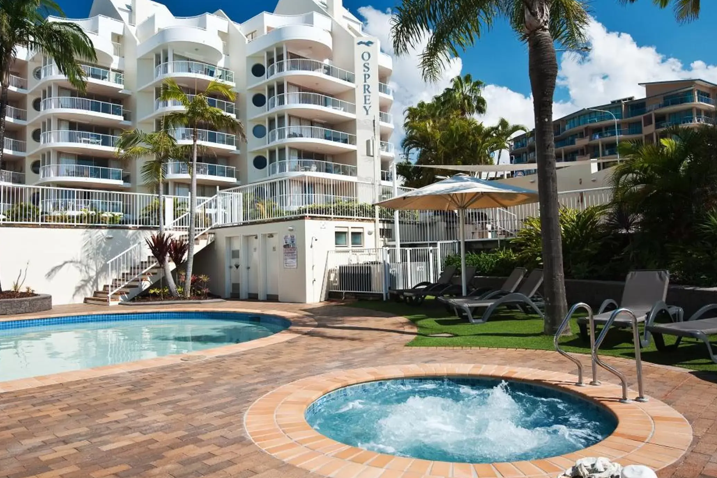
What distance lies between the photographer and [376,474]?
3.51 metres

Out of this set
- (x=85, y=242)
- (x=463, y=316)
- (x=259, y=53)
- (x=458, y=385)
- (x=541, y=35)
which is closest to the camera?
(x=458, y=385)

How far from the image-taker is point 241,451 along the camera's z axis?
157 inches

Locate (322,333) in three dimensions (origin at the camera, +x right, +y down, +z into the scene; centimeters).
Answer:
(-66, 173, 998)

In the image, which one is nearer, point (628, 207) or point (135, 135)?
point (628, 207)

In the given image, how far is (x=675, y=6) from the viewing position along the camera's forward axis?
13930 mm

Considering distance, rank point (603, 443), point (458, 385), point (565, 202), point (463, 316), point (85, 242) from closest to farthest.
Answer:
point (603, 443) < point (458, 385) < point (463, 316) < point (565, 202) < point (85, 242)

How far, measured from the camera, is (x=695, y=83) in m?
68.5

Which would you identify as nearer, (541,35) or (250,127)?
(541,35)

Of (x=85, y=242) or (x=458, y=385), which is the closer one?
(x=458, y=385)

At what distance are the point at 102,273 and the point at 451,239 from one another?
12080mm

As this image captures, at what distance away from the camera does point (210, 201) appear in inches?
798

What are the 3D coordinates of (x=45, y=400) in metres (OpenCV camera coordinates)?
(-3.27, 1.68, 5.63)

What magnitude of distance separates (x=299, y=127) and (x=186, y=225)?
17.1 metres

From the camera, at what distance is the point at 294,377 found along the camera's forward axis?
6423 millimetres

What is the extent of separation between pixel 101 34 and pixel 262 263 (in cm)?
2966

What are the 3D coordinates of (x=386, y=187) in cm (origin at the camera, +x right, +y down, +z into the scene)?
(91, -172, 1795)

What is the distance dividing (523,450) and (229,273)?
16120mm

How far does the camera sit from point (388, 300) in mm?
15644

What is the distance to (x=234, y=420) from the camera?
15.6 ft

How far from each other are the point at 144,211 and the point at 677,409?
61.0 ft

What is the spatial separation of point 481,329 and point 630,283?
254cm

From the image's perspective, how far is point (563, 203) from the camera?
1525cm
